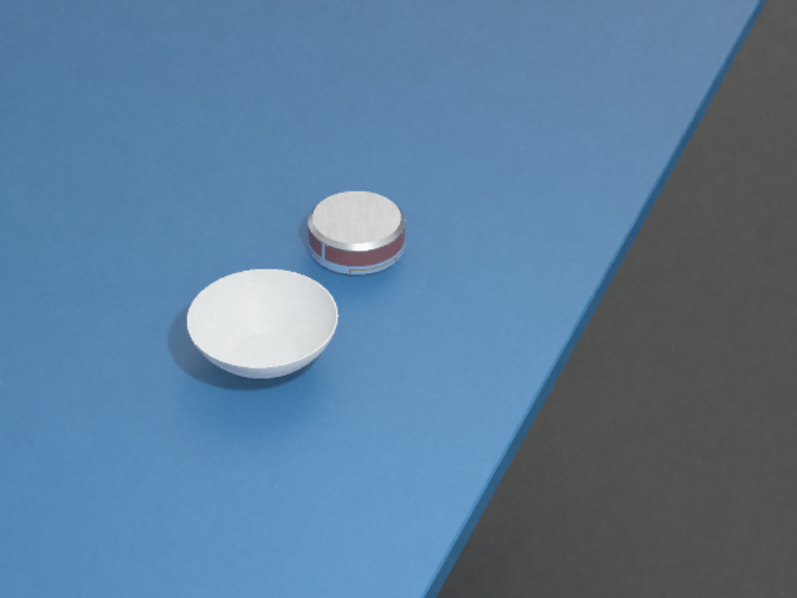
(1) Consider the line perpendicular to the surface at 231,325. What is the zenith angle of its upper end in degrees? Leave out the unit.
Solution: 42
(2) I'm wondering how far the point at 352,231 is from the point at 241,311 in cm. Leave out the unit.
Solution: 12.4
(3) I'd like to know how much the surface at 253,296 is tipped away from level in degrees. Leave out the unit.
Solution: 51
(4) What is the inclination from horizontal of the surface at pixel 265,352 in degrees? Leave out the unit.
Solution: 0
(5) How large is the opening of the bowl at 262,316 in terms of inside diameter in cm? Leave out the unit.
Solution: 11.6
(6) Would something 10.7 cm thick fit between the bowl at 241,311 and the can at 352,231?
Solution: nope
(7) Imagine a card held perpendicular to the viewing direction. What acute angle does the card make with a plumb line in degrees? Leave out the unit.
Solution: 40
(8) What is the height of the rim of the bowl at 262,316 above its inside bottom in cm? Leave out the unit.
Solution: 4.0
